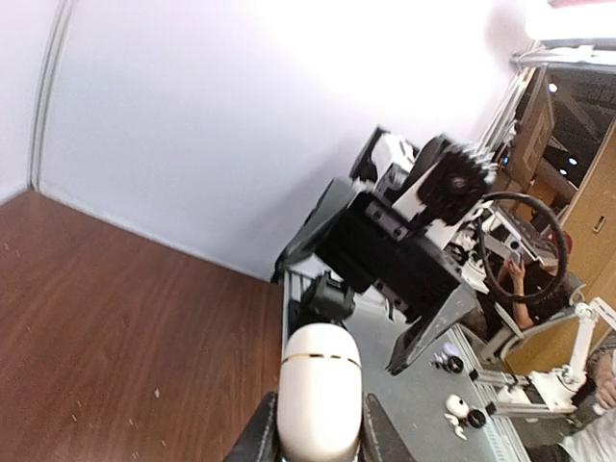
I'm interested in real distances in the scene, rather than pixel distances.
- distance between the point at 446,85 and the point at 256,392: 27.7 inches.
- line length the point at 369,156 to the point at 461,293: 16.5 inches.
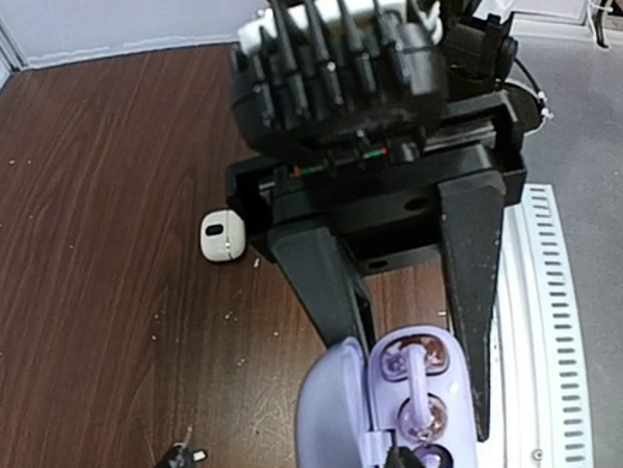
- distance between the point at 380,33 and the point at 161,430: 16.0 inches.
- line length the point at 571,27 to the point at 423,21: 28.7 inches.
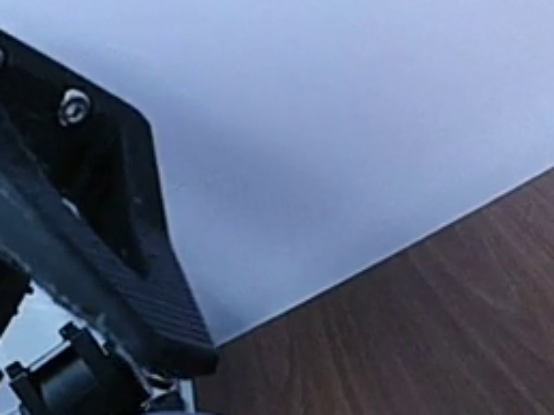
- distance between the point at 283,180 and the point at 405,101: 5.6 inches.
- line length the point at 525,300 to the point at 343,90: 10.3 inches.
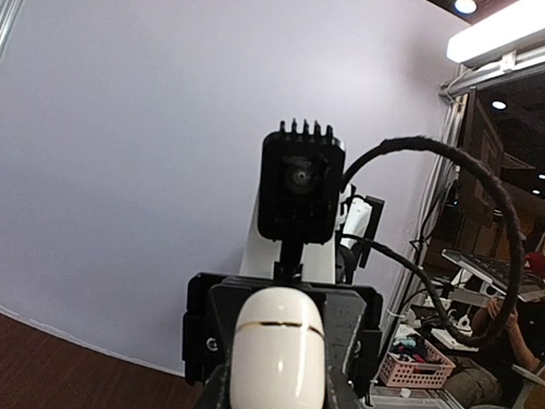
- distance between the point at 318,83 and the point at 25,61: 25.3 inches.
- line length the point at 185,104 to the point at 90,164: 9.0 inches.
